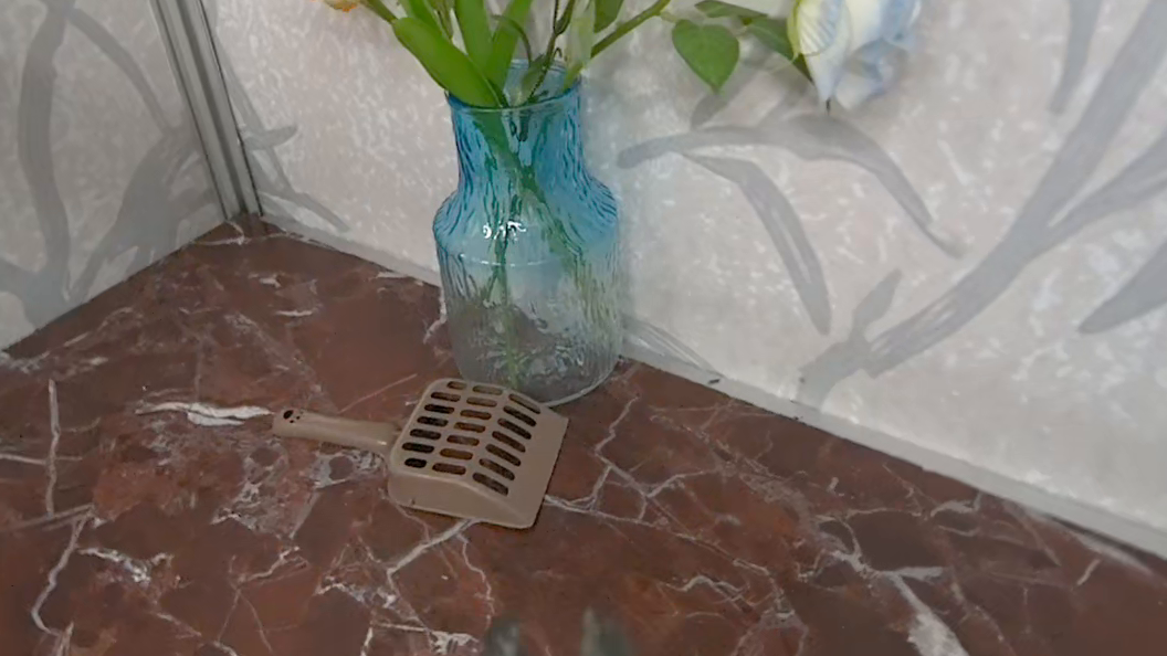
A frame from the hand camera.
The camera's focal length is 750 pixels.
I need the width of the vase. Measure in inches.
4.7 in
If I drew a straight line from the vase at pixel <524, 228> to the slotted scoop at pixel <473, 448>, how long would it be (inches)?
5.1 in
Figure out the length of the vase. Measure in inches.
7.4 in
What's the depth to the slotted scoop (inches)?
17.6 in
